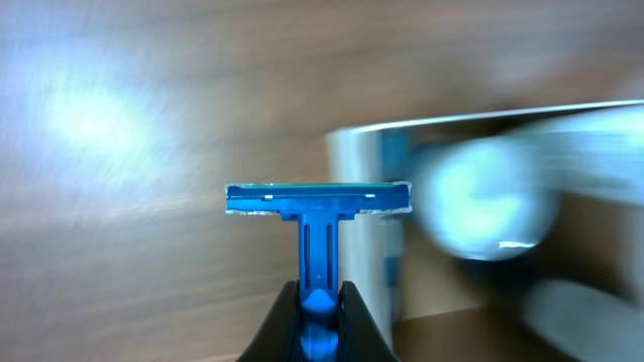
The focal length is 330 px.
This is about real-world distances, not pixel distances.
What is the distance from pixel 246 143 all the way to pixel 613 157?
0.239m

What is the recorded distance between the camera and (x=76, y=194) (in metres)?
0.254

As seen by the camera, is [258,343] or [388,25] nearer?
[258,343]

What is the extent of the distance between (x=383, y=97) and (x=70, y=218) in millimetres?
269

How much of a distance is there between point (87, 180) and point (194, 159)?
0.085 metres

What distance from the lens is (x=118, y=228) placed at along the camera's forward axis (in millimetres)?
262

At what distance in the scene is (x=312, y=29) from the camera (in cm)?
25.5

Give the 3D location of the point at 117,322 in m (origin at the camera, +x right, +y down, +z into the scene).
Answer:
(-0.175, 0.119, 0.274)

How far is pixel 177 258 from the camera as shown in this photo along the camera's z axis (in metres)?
0.271

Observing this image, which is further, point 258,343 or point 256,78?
point 256,78

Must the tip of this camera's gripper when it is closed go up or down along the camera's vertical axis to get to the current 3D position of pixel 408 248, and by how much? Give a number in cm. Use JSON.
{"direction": "down", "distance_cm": 2.6}

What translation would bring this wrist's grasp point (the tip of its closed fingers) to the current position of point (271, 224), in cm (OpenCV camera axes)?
(-4.3, 0.2, 18.1)

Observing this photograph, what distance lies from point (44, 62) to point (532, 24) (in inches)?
15.15

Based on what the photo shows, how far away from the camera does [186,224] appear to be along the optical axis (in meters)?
0.267

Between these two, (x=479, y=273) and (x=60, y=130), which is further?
(x=479, y=273)

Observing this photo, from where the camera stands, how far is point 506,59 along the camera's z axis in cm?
27.4

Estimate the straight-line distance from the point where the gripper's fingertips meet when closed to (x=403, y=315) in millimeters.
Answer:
234

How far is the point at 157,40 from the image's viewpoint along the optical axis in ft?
0.800

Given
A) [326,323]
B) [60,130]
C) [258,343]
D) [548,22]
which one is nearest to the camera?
[258,343]

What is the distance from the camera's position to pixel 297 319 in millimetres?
75

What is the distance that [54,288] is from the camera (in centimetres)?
26.4

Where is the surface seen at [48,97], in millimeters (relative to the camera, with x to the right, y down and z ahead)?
(-205, -64, 242)

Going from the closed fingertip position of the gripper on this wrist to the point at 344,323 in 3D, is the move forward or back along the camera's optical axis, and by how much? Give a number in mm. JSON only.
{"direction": "back", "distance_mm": 26}

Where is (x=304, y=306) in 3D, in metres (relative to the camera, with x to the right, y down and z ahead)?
(-0.005, 0.032, 0.083)

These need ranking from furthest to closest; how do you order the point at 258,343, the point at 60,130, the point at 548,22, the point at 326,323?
the point at 548,22 → the point at 60,130 → the point at 326,323 → the point at 258,343

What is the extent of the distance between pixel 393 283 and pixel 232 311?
144 millimetres

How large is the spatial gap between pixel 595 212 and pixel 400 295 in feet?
0.646
